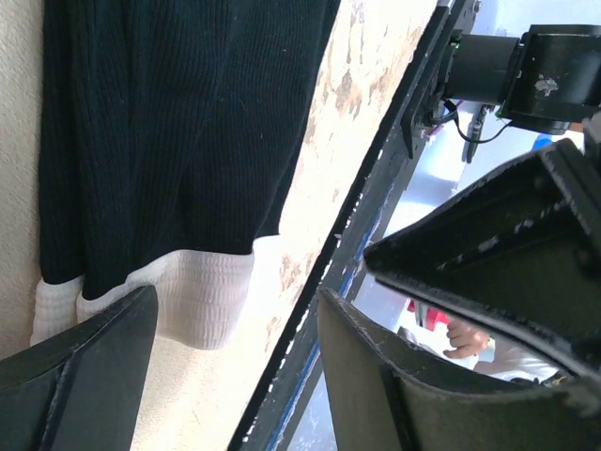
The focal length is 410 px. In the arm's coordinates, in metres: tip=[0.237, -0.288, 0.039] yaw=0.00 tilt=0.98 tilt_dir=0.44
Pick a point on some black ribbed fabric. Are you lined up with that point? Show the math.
Black ribbed fabric: pixel (178, 79)
Where the gripper would land if lowered vertically: (226, 290)
Offset right in the image ≈ -0.005 m
Offset up in the image ≈ 0.073 m
Image right, in the arm's axes = (cos(yaw), sin(yaw)) = (cos(0.00), sin(0.00)) = (1.000, 0.000)
Image up, in the arm's axes = (-sin(yaw), cos(yaw)) = (0.000, 1.000)
Move = offset right · image right + offset up · image up = -0.005 · (1.000, 0.000) + 0.073 · (0.000, 1.000) = (-0.005, 0.073) m
Target = tip + move = (0.237, -0.288) + (-0.005, 0.073) = (0.232, -0.215) m
Length of the move = √((-0.005)² + 0.073²) = 0.073 m
Lined up (within 0.02 m)? 0.073 ≥ 0.02, so no
